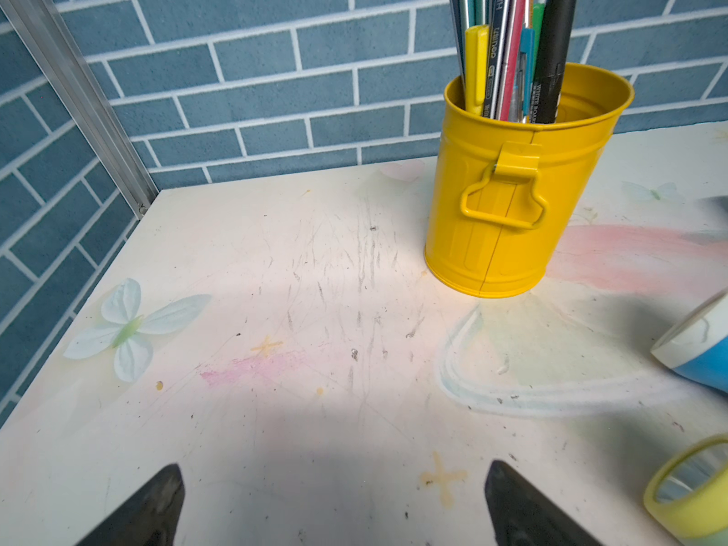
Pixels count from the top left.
For point column 91, row 465 and point column 579, row 257, whose distance to the camera is larger? Reply in plain English.
Point column 579, row 257 lies farther out.
What's the camera's distance to point column 243, row 479? Roughly is fine. Reply in plain English.
It's about 159 mm away.
Tell me the distance from the viewpoint to point column 177, row 229. Roughly is fine. Reply in plain English.
Its depth is about 325 mm.
Point column 91, row 465 from point column 243, row 479, distance? Roughly is fine. Reply in plain English.
approx 100 mm
In this picture, how far from the camera is point column 420, row 159? Roughly is fine. Reply in plain English.
I'd estimate 397 mm.
Could you work out the distance between point column 447, row 413 and point column 579, row 257? Roughly is fine. Reply in plain English.
I get 169 mm.
depth of point column 447, row 413
Roughly is fine. Reply in plain English.
About 181 mm.
